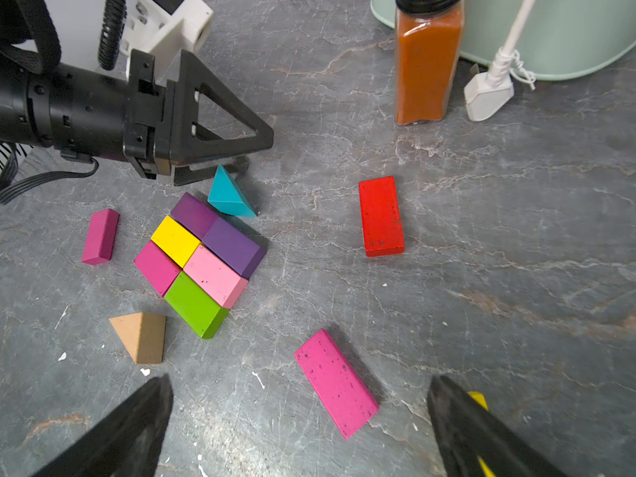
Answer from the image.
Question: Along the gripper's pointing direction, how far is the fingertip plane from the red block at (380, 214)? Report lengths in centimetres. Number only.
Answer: 14.0

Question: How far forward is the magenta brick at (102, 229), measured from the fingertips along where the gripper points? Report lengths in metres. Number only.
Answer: 0.222

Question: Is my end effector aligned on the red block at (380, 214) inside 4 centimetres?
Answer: No.

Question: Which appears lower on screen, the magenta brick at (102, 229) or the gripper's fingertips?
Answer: The gripper's fingertips.

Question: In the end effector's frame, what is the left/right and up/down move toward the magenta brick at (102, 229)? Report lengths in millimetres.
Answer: left by 236, down by 45

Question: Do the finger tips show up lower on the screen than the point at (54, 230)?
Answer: Yes.

